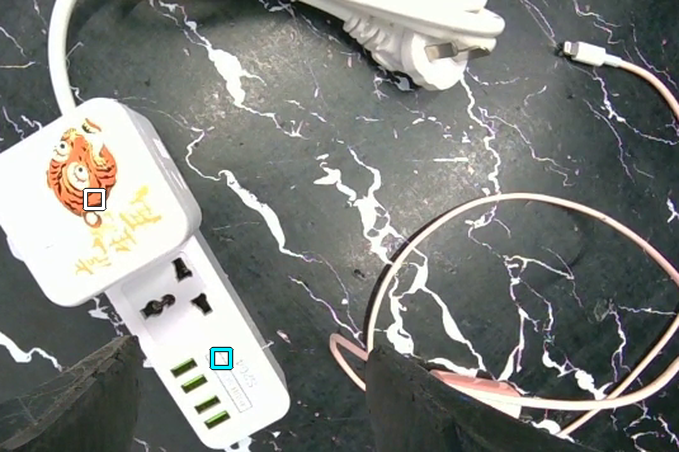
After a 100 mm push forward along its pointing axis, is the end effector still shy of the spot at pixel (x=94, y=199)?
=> No
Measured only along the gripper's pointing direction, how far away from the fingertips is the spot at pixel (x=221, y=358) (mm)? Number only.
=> 58
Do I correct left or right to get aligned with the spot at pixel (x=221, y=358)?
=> left
